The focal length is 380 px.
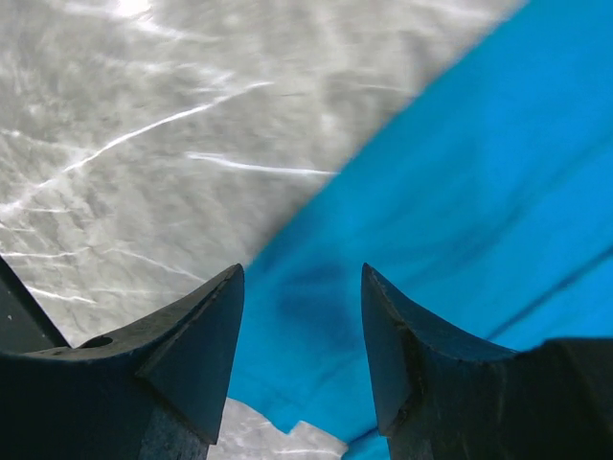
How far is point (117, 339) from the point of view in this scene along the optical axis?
7.7 cm

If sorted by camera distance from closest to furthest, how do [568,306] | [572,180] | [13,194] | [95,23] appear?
[95,23], [13,194], [572,180], [568,306]

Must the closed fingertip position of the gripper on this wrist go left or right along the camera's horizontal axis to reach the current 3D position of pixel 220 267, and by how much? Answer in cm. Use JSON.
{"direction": "left", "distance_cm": 4.4}

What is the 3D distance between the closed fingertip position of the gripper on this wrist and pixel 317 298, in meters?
0.067

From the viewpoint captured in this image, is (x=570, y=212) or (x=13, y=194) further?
(x=570, y=212)

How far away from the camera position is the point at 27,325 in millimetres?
199

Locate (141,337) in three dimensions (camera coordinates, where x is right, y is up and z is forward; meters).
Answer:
(-0.036, -0.023, 0.078)

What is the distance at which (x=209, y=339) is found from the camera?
0.331ft

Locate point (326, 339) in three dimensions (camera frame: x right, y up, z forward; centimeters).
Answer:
(0.7, -6.7, 22.7)

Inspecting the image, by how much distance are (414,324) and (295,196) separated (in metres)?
0.110

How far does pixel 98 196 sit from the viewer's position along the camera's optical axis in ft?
0.570

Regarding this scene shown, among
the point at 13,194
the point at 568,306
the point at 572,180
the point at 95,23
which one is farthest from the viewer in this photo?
the point at 568,306

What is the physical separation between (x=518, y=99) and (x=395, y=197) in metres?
0.073

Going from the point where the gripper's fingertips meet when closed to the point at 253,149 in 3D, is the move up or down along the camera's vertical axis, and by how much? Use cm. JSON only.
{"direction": "up", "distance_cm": 5.5}

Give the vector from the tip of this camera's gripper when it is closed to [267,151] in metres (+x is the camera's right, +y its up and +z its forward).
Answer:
(-0.016, 0.053, 0.024)

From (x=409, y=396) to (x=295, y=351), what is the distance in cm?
16.5

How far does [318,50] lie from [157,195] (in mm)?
98

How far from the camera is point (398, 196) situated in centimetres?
19.0

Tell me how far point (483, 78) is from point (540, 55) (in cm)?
2.7

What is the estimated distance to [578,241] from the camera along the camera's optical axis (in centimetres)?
21.7

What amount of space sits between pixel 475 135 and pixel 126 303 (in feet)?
0.652

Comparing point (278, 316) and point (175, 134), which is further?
point (278, 316)

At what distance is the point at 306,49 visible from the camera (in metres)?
0.156

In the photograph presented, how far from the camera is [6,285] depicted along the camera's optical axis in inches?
7.39

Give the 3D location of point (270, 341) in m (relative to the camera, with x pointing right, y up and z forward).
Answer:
(-0.026, -0.067, 0.223)

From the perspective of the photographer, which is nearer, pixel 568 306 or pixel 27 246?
pixel 27 246

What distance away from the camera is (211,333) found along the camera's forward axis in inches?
4.06
